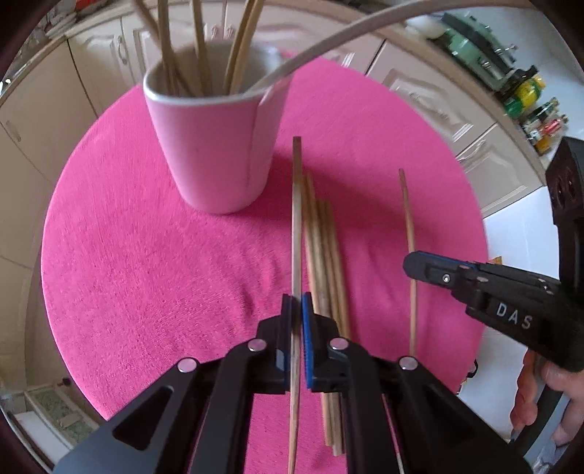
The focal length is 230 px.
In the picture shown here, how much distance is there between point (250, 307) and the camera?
0.152 meters

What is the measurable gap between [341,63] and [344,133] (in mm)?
399

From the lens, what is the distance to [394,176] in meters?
0.223

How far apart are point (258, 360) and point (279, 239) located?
10.9cm

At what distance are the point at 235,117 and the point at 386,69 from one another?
56.4 centimetres

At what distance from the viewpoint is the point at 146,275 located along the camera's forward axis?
140 mm

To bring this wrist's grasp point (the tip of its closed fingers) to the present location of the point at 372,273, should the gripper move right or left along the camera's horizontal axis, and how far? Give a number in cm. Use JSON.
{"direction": "right", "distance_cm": 6.6}

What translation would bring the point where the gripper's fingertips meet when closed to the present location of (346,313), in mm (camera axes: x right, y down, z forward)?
(40, 18, 33)

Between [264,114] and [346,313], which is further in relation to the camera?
[346,313]

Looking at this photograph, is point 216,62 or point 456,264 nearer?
point 216,62

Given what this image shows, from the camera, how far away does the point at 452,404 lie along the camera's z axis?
0.042 metres

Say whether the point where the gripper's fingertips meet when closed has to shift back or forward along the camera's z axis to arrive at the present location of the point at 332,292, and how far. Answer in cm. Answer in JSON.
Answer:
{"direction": "forward", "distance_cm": 3.6}

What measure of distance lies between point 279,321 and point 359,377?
44mm

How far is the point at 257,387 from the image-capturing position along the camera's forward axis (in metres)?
0.066

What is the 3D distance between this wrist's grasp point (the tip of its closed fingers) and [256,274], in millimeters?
42

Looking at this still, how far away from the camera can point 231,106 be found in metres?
0.076

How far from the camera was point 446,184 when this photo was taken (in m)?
0.247

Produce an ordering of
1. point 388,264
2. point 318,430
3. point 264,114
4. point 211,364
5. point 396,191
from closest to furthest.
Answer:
1. point 211,364
2. point 264,114
3. point 318,430
4. point 388,264
5. point 396,191

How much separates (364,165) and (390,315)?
0.493 ft

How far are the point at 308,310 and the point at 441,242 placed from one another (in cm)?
19.5

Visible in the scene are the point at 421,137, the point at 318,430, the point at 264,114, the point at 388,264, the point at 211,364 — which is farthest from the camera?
the point at 421,137

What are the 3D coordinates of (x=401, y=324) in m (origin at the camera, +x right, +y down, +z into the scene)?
(0.094, 0.070, 0.172)

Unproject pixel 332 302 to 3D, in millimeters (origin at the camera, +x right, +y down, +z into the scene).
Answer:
(29, 44, 165)

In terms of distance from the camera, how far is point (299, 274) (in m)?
0.130

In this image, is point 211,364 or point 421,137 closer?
point 211,364

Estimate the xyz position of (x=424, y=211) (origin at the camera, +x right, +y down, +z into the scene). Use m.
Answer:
(0.146, -0.037, 0.219)

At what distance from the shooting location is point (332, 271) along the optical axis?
0.564 feet
